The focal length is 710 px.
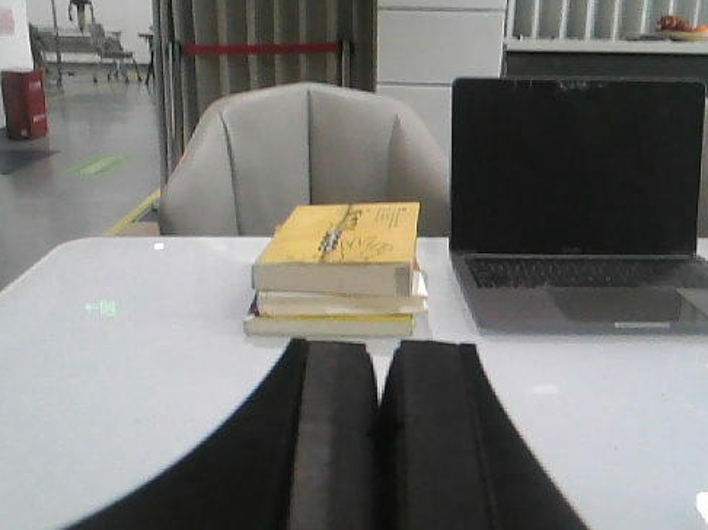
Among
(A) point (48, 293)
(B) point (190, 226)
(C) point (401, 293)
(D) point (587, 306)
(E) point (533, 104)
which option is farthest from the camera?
(B) point (190, 226)

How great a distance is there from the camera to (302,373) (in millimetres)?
107

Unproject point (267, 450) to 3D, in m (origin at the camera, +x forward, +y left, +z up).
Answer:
(0.087, 0.010, -0.022)

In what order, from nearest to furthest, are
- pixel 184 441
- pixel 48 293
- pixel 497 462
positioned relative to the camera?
pixel 497 462, pixel 184 441, pixel 48 293

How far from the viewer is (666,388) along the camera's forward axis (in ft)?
1.850

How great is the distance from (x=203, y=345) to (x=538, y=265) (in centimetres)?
39.3

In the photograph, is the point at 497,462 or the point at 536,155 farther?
the point at 536,155

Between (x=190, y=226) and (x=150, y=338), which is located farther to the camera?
(x=190, y=226)

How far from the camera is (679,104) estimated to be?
82.3 centimetres

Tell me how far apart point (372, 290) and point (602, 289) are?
26.4 cm

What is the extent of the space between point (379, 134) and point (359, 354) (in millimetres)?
1154

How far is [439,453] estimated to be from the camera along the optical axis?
8.6 centimetres

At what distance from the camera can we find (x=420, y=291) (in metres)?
0.665

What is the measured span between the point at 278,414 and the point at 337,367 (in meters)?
0.016

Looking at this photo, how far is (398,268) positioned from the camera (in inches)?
25.17

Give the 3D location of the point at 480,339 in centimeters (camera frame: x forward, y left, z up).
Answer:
(65.3, -11.5, -6.8)

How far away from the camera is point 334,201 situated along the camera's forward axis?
1.256m

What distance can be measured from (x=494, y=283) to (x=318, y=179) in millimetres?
558

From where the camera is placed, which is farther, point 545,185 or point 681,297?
point 545,185

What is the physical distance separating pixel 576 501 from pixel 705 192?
0.868m

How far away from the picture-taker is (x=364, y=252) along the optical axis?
2.191ft

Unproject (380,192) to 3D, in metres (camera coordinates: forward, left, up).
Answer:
(1.259, -0.048, 0.128)

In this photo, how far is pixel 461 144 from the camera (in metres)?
0.829
